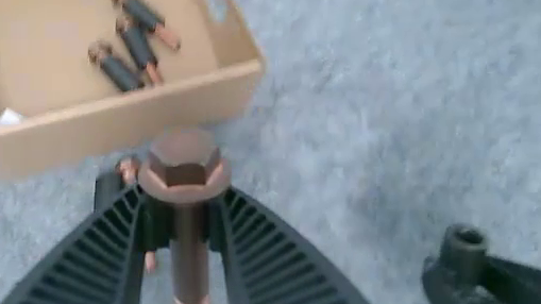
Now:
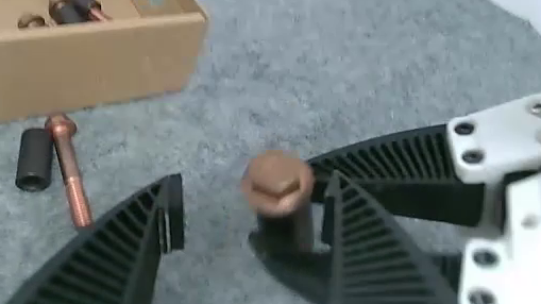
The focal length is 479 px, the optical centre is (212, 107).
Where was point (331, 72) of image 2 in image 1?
[397, 80]
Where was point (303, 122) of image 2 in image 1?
[360, 145]
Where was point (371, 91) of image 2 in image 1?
[439, 102]
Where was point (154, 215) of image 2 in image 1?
on the gripper
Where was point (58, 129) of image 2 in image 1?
[127, 174]
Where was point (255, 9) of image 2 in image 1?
[324, 0]
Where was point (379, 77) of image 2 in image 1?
[452, 81]
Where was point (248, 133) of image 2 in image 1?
[302, 161]
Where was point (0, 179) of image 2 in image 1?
[81, 219]
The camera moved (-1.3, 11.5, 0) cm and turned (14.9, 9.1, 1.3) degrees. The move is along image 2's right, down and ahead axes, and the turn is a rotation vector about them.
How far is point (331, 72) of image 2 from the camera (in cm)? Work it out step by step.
Match in image 1: (397, 80)
Lens distortion: small
Without the rotation = (397, 80) rotated by (-14.9, -9.1, -1.3) degrees = (317, 201)
Disparity in y = 201 - 72 = 129 px
Pixels from centre = 201 - 107 = 94 px
Depth = (focal length × move down - pixels from centre × move ahead) / disparity = (479 × 11.5 - 94 × 0) / 129 = (5508.5 - 0) / 129 = 5508.5 / 129 = 42.7 cm
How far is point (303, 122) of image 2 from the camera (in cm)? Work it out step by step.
Match in image 1: (360, 145)
Lens distortion: small
Without the rotation = (360, 145) rotated by (-14.9, -9.1, -1.3) degrees = (288, 270)
Disparity in y = 270 - 122 = 148 px
Pixels from centre = 270 - 107 = 163 px
Depth = (focal length × move down - pixels from centre × move ahead) / disparity = (479 × 11.5 - 163 × 0) / 148 = (5508.5 - 0) / 148 = 5508.5 / 148 = 37.2 cm
